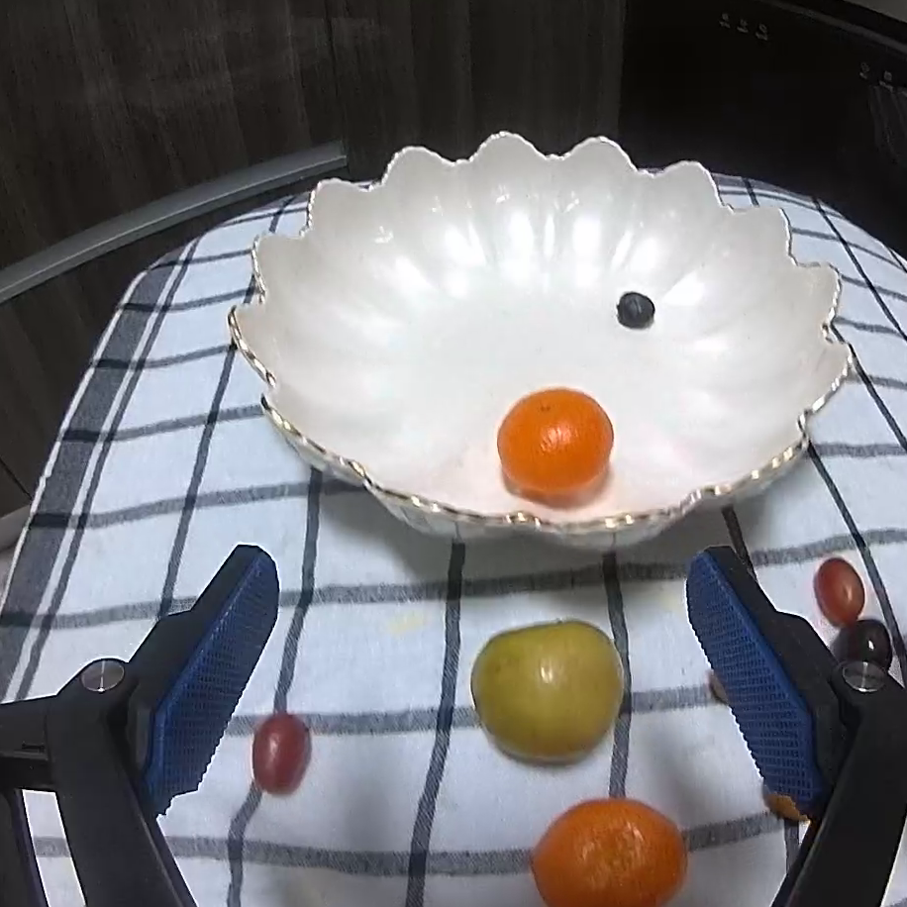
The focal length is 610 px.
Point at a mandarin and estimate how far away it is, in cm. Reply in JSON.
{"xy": [554, 446], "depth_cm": 22.9}
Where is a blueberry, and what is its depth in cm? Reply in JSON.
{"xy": [634, 309], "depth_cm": 32.4}
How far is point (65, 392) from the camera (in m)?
0.66
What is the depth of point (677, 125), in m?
0.73
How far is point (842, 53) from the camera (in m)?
0.47
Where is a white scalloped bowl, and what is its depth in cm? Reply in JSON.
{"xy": [391, 272], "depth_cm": 35.0}
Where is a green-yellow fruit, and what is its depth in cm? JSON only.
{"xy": [547, 690], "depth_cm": 16.0}
